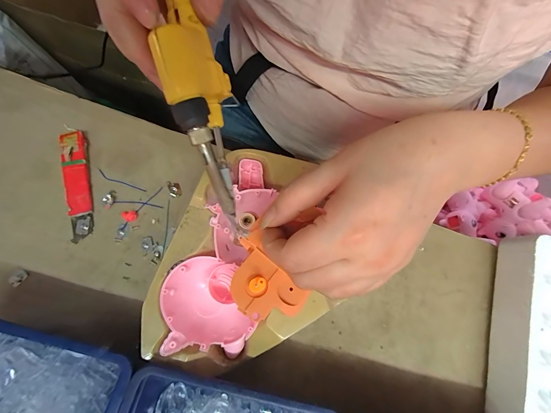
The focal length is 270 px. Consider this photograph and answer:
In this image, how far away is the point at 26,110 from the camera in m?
0.27

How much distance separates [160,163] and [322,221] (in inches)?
7.73

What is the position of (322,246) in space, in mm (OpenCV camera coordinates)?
(23, 20, 133)

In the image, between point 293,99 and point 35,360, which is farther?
point 293,99

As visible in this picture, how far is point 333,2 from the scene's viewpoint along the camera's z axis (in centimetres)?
18.3

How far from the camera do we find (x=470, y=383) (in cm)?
24.0

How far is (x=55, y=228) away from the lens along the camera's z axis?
9.59 inches

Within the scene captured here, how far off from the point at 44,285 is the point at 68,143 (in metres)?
0.13

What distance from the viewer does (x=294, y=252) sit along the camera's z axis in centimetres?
13.9

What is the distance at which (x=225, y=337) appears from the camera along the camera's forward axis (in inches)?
8.05

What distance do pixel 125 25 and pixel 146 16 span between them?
0.02 meters

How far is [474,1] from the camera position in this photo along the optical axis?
0.483ft

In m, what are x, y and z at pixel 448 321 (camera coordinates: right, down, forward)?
(0.162, 0.107, 0.252)

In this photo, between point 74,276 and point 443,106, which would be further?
point 443,106

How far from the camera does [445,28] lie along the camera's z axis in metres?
0.16

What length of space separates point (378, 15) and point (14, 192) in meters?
0.34

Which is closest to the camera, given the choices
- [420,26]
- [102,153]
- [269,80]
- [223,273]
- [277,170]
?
[420,26]

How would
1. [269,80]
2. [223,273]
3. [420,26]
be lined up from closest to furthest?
[420,26]
[223,273]
[269,80]

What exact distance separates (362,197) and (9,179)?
0.32 metres

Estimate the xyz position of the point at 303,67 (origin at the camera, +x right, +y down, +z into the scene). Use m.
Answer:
(0.027, -0.131, 0.254)

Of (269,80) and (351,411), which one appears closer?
(351,411)

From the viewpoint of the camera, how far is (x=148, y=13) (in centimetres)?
12.8

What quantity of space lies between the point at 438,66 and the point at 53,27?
32.29 inches
